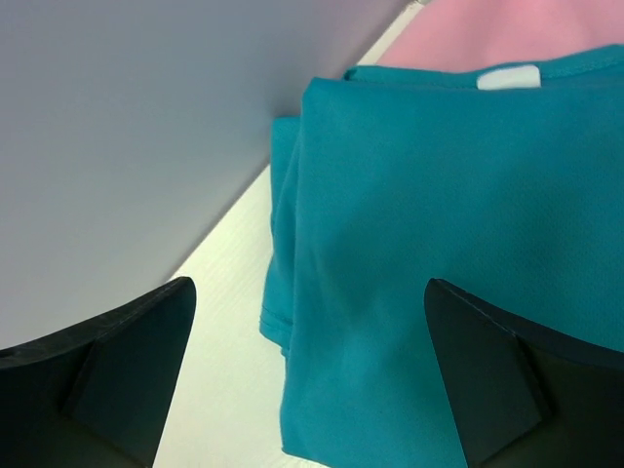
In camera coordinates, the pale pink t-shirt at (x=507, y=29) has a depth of 183 millimetres.
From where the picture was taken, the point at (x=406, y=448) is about 172 millimetres away.
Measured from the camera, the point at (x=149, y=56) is 154 millimetres away.
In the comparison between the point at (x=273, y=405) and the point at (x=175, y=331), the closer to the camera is the point at (x=175, y=331).
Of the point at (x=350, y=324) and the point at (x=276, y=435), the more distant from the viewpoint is the point at (x=276, y=435).
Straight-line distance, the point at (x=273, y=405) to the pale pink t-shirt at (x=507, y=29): 236 millimetres.
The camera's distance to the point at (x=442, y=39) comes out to 189 millimetres.
